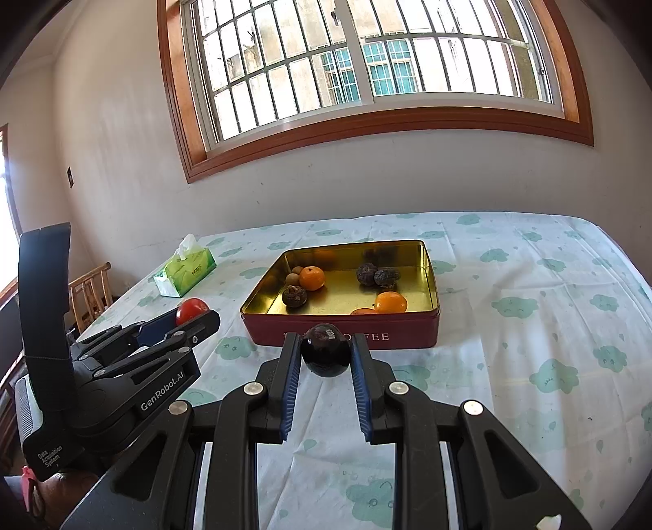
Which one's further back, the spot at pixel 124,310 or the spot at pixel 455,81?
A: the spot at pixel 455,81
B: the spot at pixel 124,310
A
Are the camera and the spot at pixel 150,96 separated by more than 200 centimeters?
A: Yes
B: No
B
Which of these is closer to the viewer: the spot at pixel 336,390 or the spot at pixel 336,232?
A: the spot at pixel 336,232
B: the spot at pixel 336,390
B
